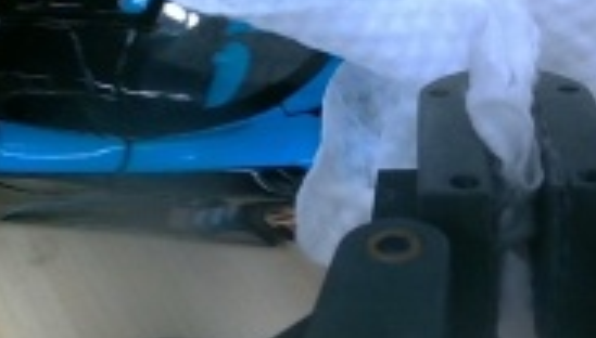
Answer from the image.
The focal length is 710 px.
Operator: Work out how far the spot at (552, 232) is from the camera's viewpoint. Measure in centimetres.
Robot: Roughly 7.4 cm.
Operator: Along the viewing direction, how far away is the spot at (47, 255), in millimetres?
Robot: Roughly 146 mm.
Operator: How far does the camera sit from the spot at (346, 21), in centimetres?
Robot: Roughly 9.7 cm.
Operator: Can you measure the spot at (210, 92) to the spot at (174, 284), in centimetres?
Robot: Roughly 3.7 cm.
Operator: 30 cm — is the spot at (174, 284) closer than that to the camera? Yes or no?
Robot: Yes.
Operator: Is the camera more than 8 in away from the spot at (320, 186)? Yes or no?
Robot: No.
